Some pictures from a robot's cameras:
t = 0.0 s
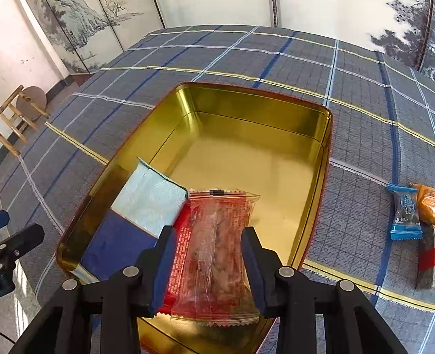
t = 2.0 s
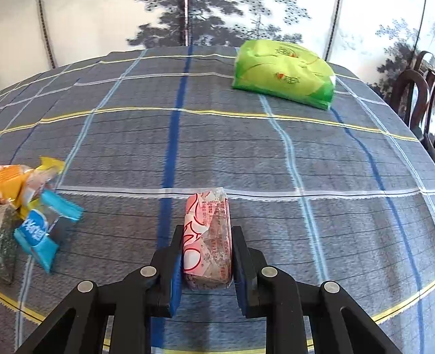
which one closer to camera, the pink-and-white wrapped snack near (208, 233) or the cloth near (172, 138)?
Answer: The pink-and-white wrapped snack
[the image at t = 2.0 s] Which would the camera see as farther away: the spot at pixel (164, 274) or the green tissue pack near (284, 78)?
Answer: The green tissue pack near (284, 78)
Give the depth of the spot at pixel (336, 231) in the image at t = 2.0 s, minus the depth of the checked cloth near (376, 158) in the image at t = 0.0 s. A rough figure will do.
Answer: -2 inches
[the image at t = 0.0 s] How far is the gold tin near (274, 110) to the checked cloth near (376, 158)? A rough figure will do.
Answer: Around 5 inches
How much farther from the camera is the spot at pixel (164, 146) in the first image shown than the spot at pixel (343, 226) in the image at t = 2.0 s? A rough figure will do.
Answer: 4 inches
